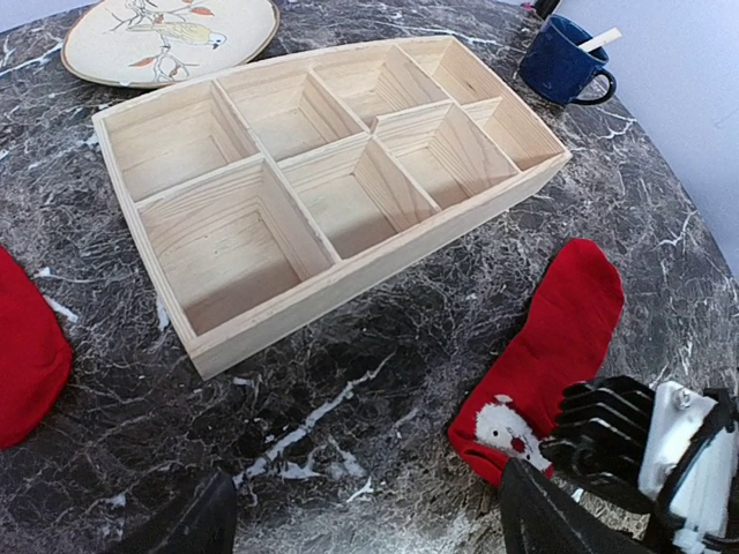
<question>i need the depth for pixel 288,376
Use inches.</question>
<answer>8.1 inches.</answer>
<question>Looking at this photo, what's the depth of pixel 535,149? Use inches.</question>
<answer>11.9 inches.</answer>
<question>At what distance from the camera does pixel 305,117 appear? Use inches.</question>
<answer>11.3 inches.</answer>
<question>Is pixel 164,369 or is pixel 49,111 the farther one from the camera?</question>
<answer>Pixel 49,111.</answer>
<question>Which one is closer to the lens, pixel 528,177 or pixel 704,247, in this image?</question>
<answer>Pixel 528,177.</answer>
